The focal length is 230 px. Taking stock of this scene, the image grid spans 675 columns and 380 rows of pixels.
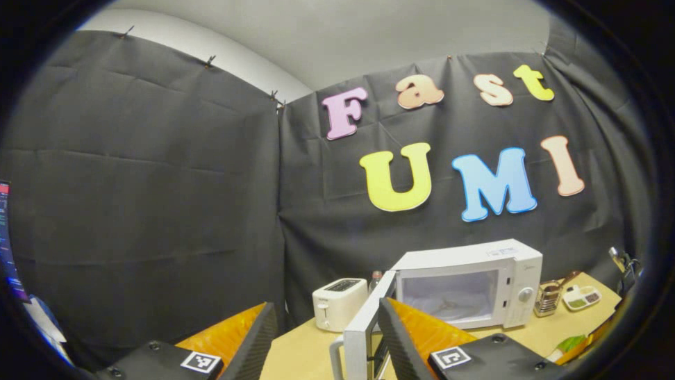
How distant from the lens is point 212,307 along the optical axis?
0.70 metres

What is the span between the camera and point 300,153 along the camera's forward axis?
51.53 inches

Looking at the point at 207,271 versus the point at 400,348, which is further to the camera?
the point at 207,271

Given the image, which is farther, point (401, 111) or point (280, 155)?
point (280, 155)

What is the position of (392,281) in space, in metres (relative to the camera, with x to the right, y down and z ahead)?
(0.144, 0.260, 0.510)

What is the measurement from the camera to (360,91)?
48.81 inches

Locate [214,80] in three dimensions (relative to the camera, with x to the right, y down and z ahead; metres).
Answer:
(-0.702, -0.748, 1.016)

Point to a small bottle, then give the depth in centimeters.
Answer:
(376, 276), 70.1 centimeters

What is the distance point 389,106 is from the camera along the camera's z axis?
113.2cm

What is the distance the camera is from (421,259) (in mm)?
657

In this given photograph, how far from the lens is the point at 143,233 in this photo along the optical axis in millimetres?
565

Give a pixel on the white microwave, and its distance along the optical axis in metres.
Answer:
[470, 283], 0.507 metres

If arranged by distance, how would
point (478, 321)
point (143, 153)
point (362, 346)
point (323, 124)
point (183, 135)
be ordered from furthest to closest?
point (323, 124)
point (183, 135)
point (143, 153)
point (478, 321)
point (362, 346)

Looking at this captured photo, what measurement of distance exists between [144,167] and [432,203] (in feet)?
4.04

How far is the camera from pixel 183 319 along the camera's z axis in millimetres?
569

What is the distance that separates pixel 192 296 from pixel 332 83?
3.06 m

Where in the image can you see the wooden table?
(303,373)

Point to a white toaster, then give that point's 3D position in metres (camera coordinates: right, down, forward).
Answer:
(338,302), at (0.008, 0.408, 0.628)

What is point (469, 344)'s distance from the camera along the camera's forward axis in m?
0.06

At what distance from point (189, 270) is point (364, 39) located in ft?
8.84

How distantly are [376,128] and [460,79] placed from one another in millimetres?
606
